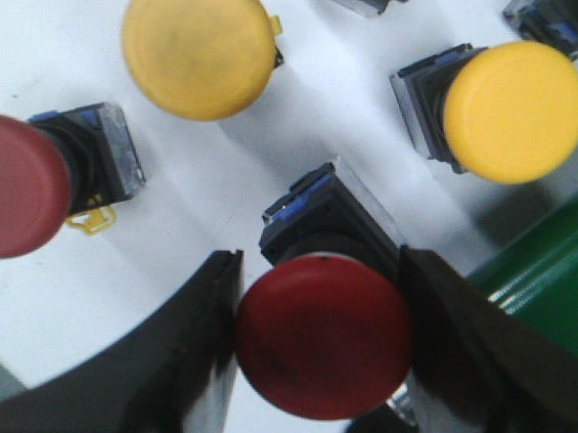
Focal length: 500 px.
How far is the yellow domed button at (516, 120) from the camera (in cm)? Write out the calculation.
Actual size ≈ 3.8 cm
Edge pixels: (516, 42), (516, 182)
Size in pixels = 182 − 42 = 140 px
Distance = focal length × actual size ÷ size in pixels = 500 × 3.8 ÷ 140 = 13.6 cm
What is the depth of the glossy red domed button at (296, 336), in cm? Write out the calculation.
Actual size ≈ 3.6 cm
Edge pixels: (235, 336), (411, 336)
Size in pixels = 411 − 235 = 176 px
Distance = focal length × actual size ÷ size in pixels = 500 × 3.6 ÷ 176 = 10.2 cm
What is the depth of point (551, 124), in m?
0.135
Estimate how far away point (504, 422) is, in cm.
6.8
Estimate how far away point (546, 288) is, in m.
0.152
